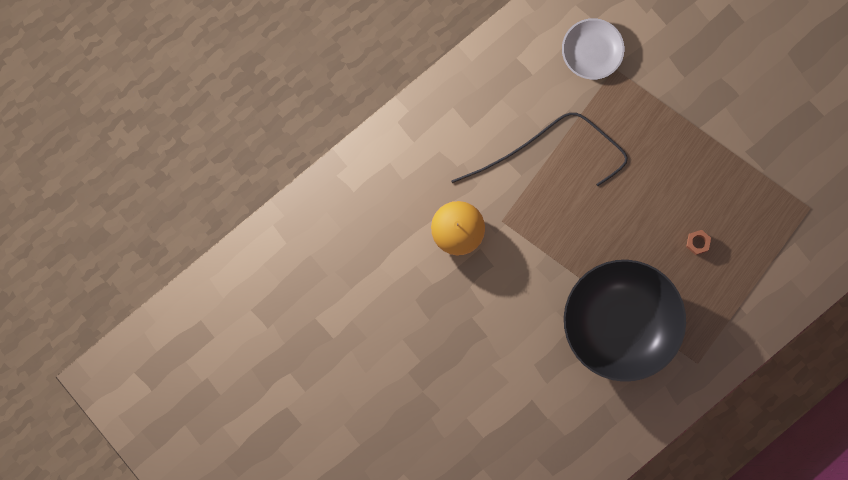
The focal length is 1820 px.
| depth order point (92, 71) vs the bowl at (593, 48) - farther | Point (92, 71) |
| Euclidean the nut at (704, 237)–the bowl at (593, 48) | 0.33 meters |
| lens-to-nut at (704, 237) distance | 2.71 meters |
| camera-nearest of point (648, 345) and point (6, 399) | Point (648, 345) |
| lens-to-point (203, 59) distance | 3.74 meters |
